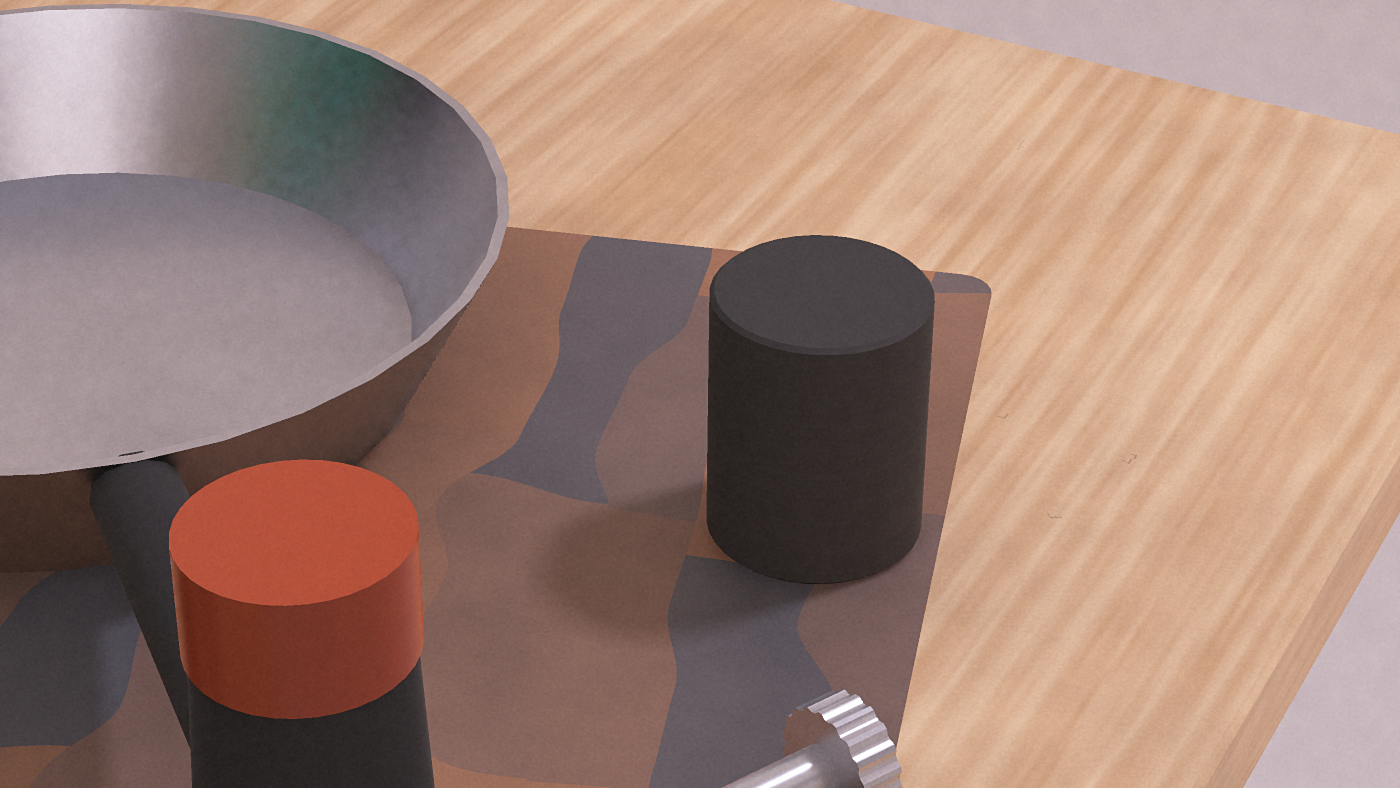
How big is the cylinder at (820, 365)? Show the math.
Actual size ≈ 8.4 cm
Edges: (817, 583), (822, 235)
Apparent size = sqrt((822 - 817)^2 + (583 - 235)^2) = 348 px
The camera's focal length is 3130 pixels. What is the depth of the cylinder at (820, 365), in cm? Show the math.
Depth = focal length * actual size / apparent size = 3130 * 8.4 / 348 = 75.6 cm
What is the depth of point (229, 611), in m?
0.367
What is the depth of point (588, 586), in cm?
75.1
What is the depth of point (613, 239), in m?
0.888
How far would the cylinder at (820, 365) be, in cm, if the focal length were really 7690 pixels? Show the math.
Depth = focal length * actual size / apparent size = 7690 * 8.4 / 348 = 185.6 cm
